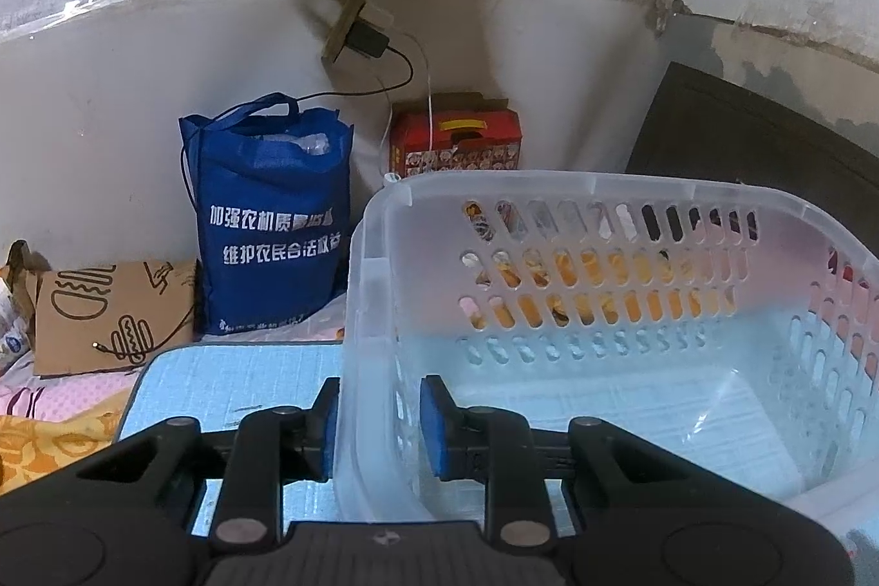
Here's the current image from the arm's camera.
Give the pixel coordinates of the red box.

(456, 142)

Locate a light blue mat with one point.

(228, 377)

Give the pixel coordinates of the blue tote bag.

(270, 216)

